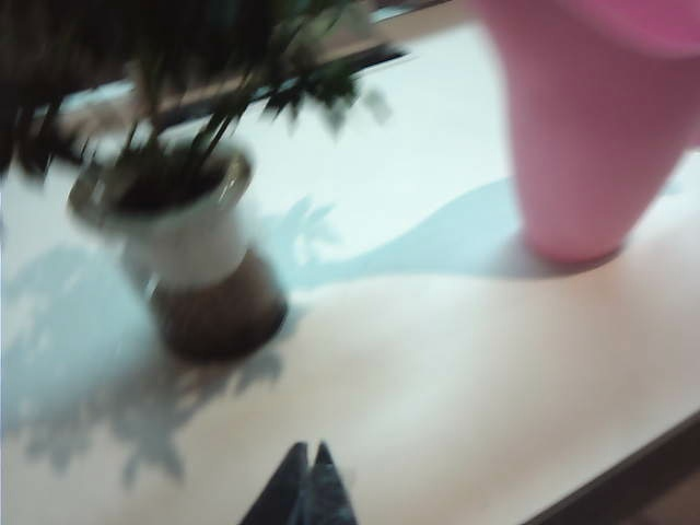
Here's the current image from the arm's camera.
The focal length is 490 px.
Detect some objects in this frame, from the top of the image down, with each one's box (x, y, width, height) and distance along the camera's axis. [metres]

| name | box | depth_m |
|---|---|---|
| pink vase | [470, 0, 230, 261] | 0.287 |
| potted green plant | [69, 0, 288, 359] | 0.300 |

